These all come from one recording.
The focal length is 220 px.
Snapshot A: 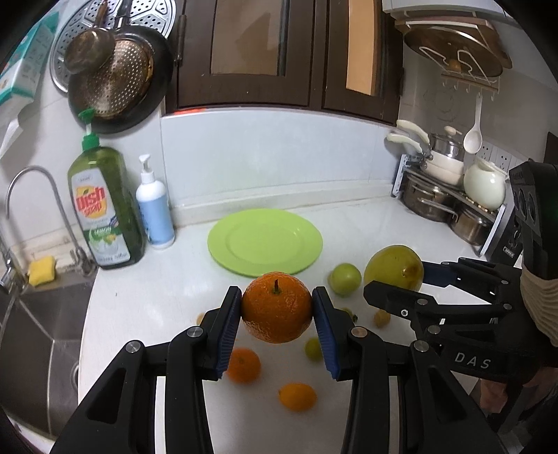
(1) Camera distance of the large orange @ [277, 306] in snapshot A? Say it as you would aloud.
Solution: one hundred millimetres
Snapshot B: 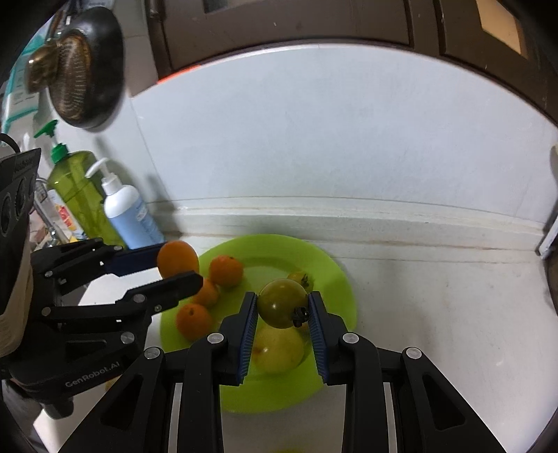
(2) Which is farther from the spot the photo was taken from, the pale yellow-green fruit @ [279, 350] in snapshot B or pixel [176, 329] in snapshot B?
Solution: pixel [176, 329] in snapshot B
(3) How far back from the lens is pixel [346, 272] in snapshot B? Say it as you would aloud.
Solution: two hundred fifty-seven millimetres
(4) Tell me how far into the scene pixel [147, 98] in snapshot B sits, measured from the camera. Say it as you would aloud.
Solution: one hundred ninety-four millimetres
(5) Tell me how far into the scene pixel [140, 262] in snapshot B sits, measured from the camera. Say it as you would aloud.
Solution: one hundred thirty-five millimetres
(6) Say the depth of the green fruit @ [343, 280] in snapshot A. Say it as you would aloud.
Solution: two hundred ninety-eight millimetres
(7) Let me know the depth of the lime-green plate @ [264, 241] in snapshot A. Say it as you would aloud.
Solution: four hundred twenty-four millimetres
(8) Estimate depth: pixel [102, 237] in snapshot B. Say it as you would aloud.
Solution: two hundred fifty-one millimetres
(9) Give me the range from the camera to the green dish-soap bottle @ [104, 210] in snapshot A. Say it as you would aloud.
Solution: two hundred sixty-three millimetres
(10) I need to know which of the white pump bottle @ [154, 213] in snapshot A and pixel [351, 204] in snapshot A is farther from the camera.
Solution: pixel [351, 204] in snapshot A
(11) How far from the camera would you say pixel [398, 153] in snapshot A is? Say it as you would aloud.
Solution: six hundred twenty-eight millimetres
